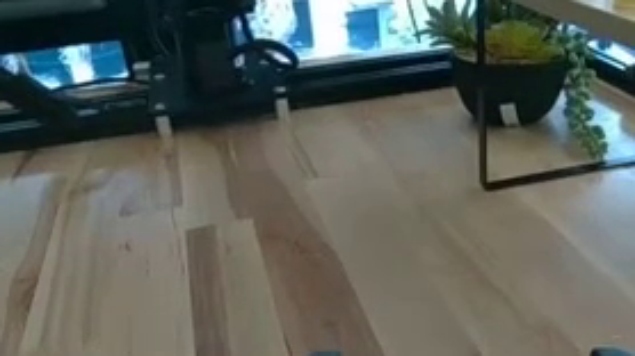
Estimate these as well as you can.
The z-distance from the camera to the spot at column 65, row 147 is 68.2 centimeters.
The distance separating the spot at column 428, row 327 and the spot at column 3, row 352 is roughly 21.8 centimeters.
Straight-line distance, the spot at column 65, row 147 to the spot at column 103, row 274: 25.5 centimeters.
